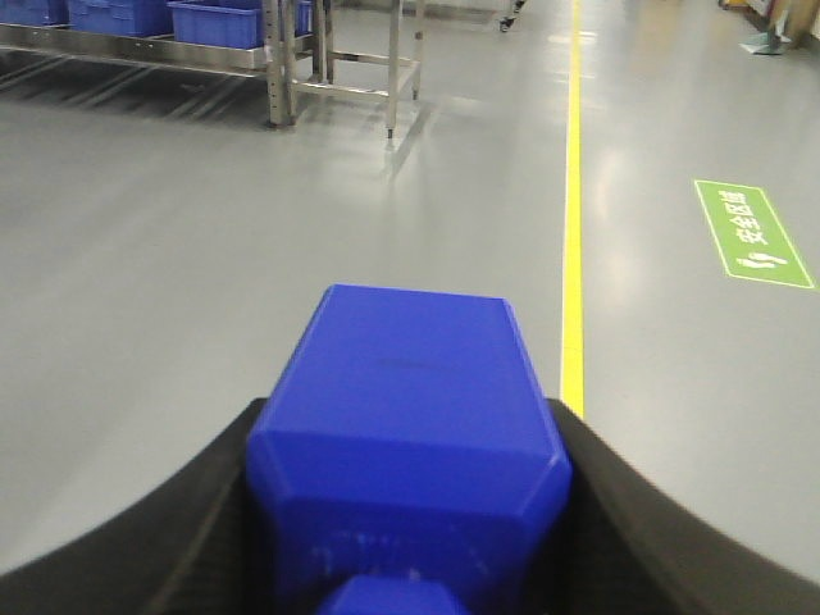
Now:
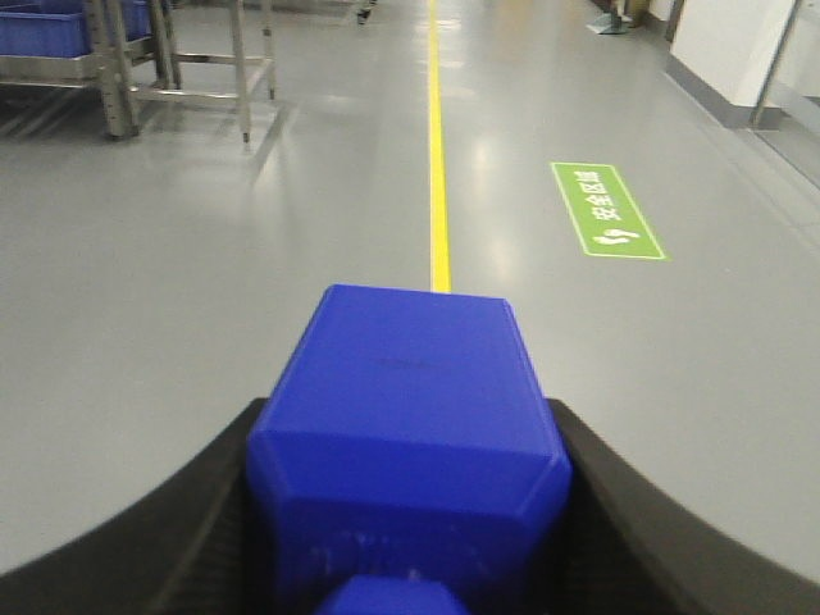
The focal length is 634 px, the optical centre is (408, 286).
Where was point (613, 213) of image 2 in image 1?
[759, 236]
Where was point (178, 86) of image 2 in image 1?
[331, 81]
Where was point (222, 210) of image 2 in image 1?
[365, 200]
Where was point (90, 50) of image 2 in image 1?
[263, 43]
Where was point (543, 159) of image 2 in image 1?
[686, 176]
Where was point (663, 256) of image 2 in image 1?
[811, 286]
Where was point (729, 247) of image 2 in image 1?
out of view
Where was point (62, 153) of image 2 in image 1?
[227, 136]
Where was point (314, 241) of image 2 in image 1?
[449, 236]
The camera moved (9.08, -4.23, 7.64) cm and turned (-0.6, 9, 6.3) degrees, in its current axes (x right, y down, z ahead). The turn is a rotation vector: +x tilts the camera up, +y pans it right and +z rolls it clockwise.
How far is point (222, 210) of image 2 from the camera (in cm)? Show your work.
In image 1: (365, 200)
Lens distortion: small
Without the rotation = (365, 200) rotated by (0.6, -9, -6.3) degrees = (253, 202)
Disparity in x = 253 - 222 = 31 px
Pixels from centre = 253 - 408 = -155 px
Depth = (focal length * move right - pixels from centre * move ahead) / disparity = (634 * 9.08 - (-155) * 7.64) / 31 = (5756.72 - (-1184.2)) / 31 = 6940.92 / 31 = 223.9 cm
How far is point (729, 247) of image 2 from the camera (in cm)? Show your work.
In image 1: out of view, so can't triangulate
Depth ≈ 222.0 cm
